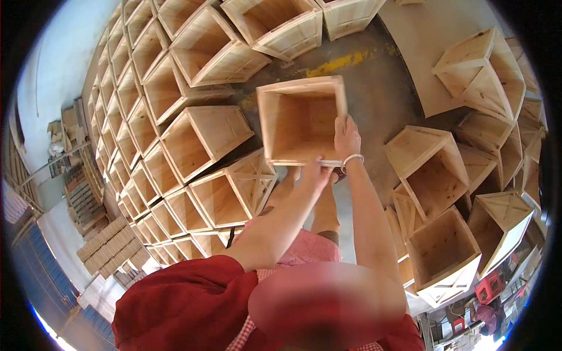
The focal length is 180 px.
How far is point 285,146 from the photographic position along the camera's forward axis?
0.636 m

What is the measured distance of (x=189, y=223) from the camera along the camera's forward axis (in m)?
0.980

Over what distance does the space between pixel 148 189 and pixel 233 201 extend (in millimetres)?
649

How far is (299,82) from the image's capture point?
0.452 meters

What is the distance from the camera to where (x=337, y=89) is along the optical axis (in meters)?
0.413

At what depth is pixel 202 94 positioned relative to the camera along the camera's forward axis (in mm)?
716

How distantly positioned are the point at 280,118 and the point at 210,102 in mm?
399

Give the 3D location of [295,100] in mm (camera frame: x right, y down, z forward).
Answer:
(80, -351, 760)

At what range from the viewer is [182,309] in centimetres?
11.0

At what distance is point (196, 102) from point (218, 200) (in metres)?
0.489

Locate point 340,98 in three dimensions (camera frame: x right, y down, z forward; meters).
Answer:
(0.167, -0.212, 0.424)

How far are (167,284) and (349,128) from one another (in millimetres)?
460

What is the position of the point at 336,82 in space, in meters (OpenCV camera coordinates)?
(0.153, -0.249, 0.401)

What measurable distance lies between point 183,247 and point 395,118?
5.170 ft

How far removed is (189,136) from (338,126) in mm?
741

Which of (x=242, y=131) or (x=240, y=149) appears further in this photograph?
(x=240, y=149)

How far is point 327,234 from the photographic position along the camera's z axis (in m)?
0.586

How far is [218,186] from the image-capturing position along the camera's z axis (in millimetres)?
883

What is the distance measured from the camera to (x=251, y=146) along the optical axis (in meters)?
1.073
